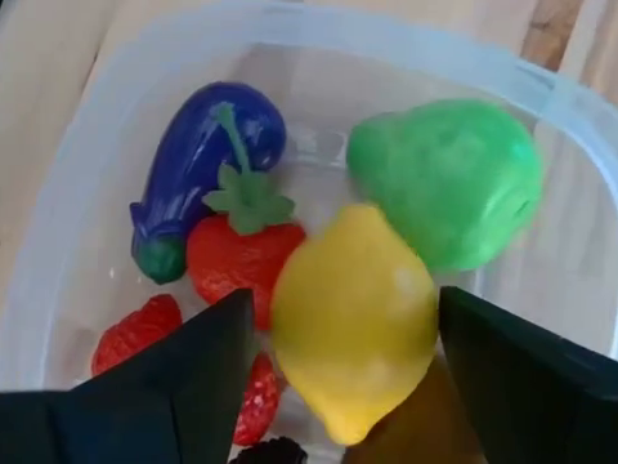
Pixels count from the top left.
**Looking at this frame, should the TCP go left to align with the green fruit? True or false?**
false

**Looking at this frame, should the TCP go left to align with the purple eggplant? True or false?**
true

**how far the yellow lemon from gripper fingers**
2.0cm

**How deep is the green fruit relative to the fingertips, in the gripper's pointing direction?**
1.1cm

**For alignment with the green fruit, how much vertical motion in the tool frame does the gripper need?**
3.2cm up

